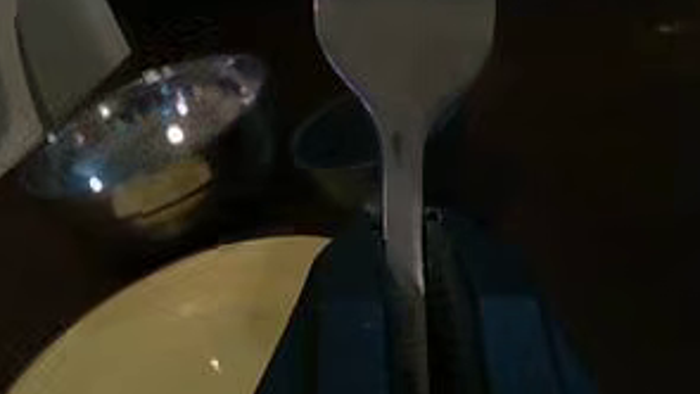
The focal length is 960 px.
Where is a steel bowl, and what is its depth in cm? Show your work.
Position in the image: (202, 164)
Endpoints: (60, 208), (266, 100)
Span in the image = √((266 − 60)² + (208 − 100)²) = 233 px
True span ≈ 13.4 cm
Depth = focal length × true span ÷ span in the image = 960 × 13.4 ÷ 233 = 55.2 cm
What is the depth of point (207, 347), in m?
0.459
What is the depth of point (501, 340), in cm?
7.8
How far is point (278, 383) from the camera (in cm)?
7.9
